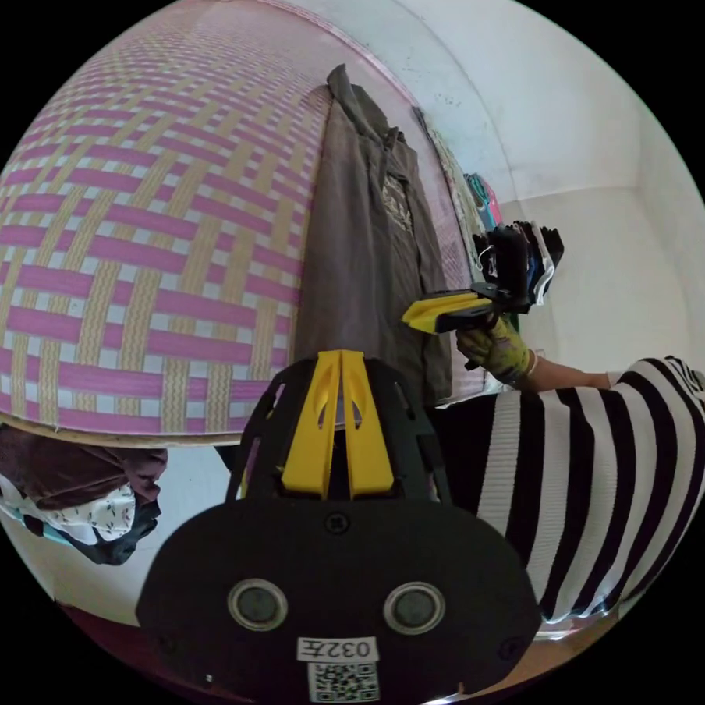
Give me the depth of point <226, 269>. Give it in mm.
It's roughly 127 millimeters from the lens.

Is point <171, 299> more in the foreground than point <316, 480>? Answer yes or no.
No.

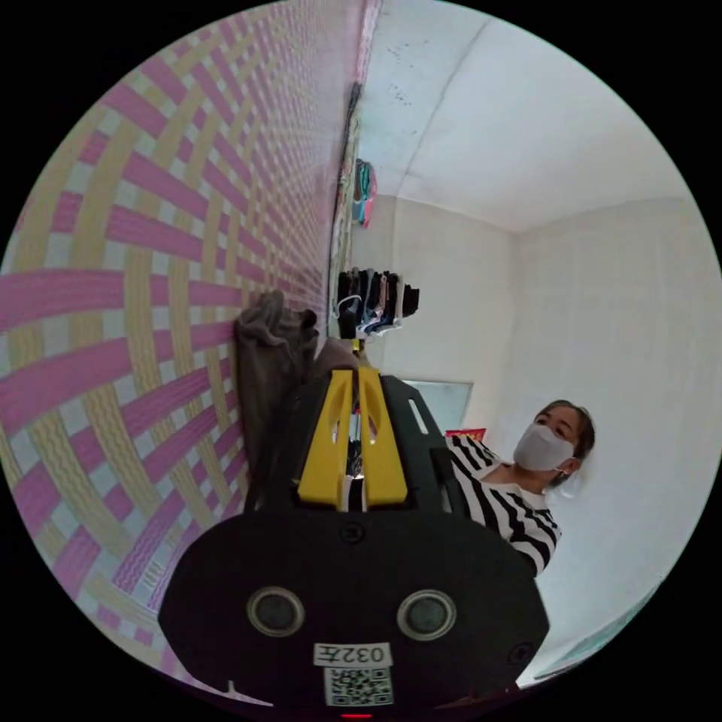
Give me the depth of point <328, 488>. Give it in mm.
It's roughly 63 millimeters from the lens.

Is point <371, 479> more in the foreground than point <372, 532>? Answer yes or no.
No.

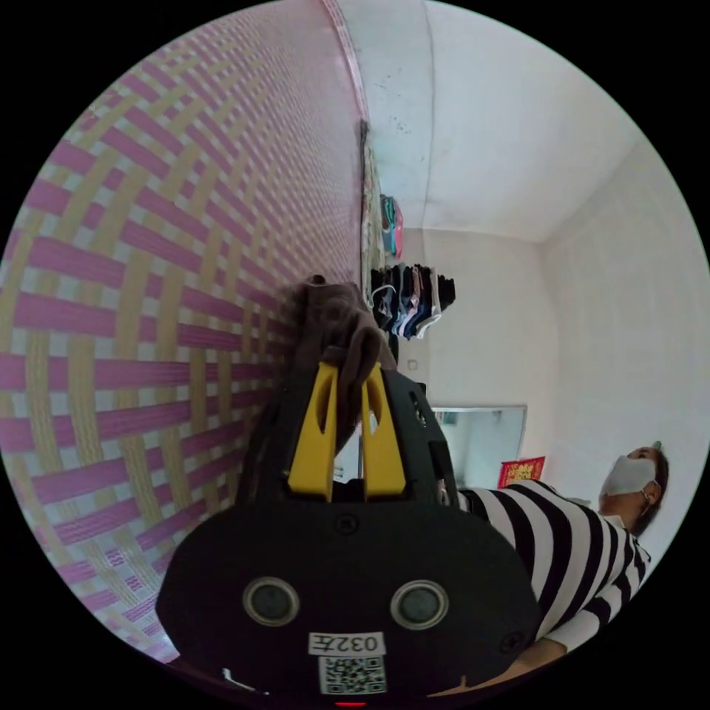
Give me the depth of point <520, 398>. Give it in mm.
It's roughly 1868 millimeters from the lens.

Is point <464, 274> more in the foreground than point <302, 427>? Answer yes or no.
No.

